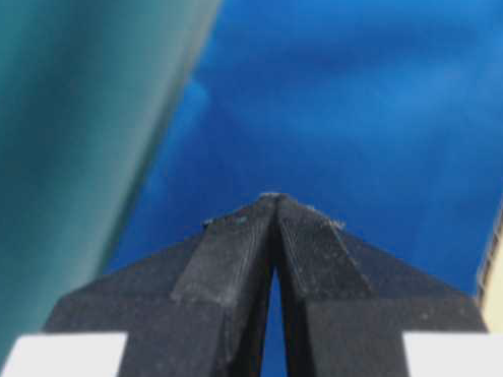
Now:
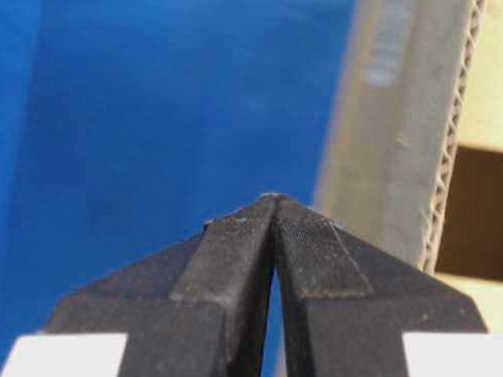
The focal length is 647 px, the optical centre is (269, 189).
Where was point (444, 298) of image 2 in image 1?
on the gripper
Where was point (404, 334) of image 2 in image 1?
on the gripper
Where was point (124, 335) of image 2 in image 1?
on the gripper
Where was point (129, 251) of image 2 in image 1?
hidden
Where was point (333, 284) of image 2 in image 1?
on the gripper
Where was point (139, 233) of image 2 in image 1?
hidden
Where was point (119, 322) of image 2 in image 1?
on the gripper
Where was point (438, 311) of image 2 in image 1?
on the gripper
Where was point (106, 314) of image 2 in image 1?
on the gripper
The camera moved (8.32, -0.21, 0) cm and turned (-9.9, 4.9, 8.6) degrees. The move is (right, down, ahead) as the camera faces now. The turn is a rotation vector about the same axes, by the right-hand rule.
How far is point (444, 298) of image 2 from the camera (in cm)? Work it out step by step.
Same point in image 1: it moves with the camera, so can't triangulate
Depth by eye ≈ 7.9 cm
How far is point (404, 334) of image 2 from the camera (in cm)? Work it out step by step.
Same point in image 1: it moves with the camera, so can't triangulate
Depth by eye ≈ 7.3 cm
